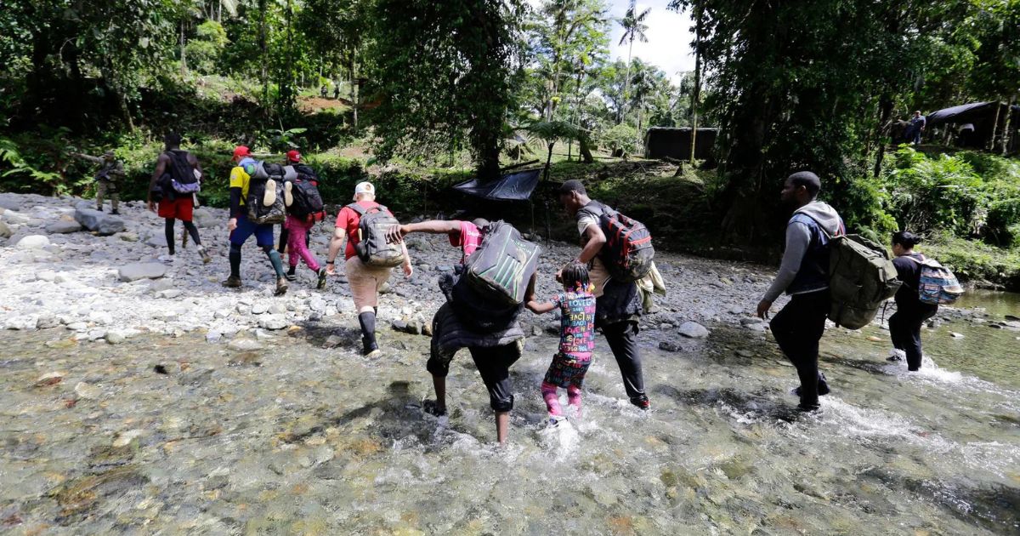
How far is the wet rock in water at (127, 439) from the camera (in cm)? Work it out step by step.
Endpoints: (111, 445), (143, 430)
Physical span: about 25.7 cm
Span in pixels = sqrt((143 - 111)^2 + (445 - 430)^2) = 35 px
Focal length: about 500 px
Depth = focal length * physical span / span in pixels = 500 * 25.7 / 35 = 367.1 cm
